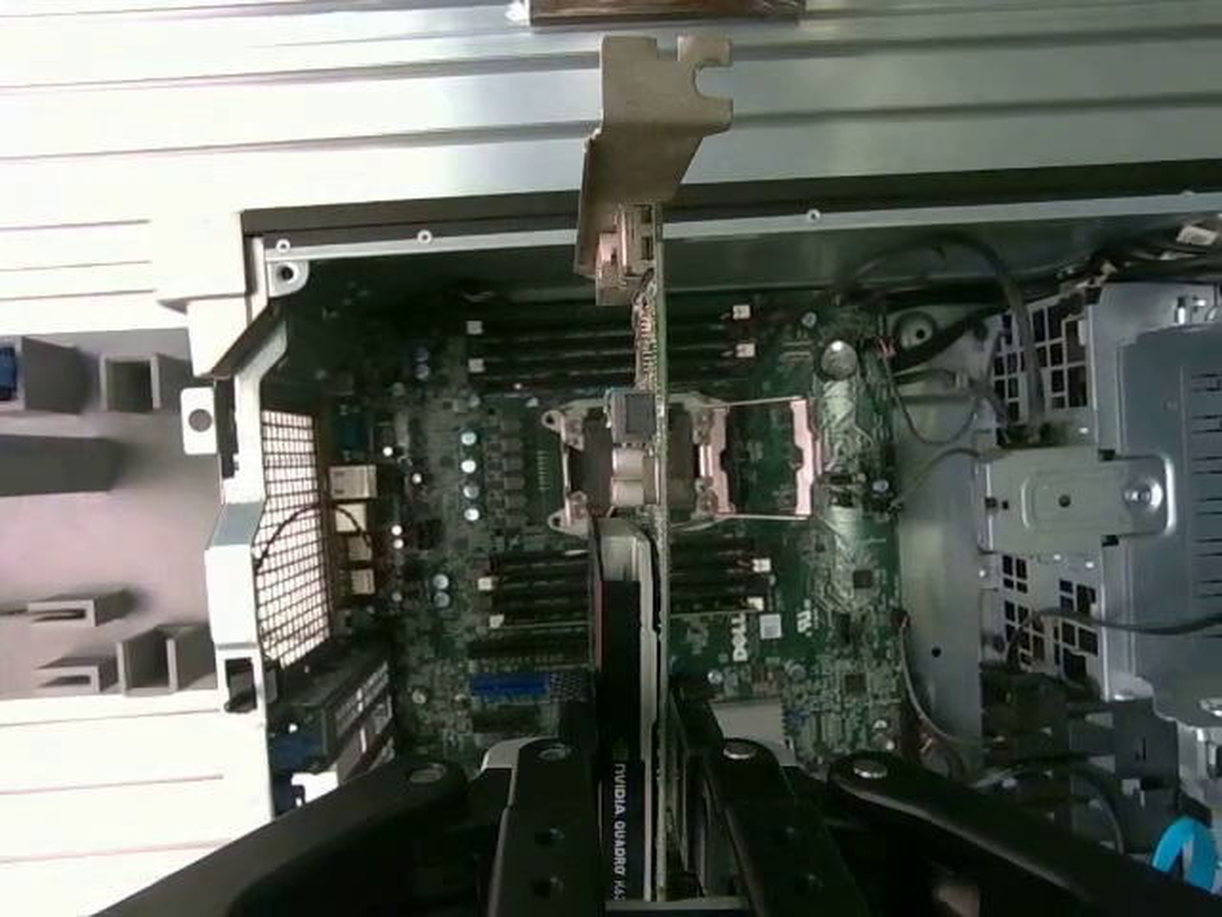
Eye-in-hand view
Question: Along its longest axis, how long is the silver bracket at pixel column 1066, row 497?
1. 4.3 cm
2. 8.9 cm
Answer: 2

